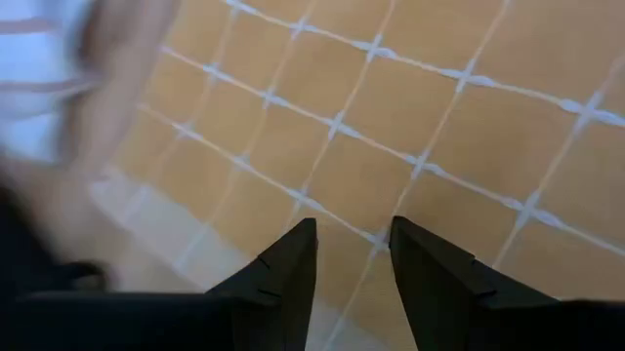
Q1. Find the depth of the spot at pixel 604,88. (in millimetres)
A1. approximately 89 millimetres

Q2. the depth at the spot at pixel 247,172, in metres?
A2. approximately 0.142 metres

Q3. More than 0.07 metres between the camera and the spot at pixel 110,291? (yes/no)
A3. yes

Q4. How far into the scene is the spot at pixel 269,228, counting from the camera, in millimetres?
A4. approximately 136 millimetres

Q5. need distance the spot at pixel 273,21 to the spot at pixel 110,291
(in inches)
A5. approximately 6.6 inches

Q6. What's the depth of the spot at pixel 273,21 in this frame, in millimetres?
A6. approximately 140 millimetres

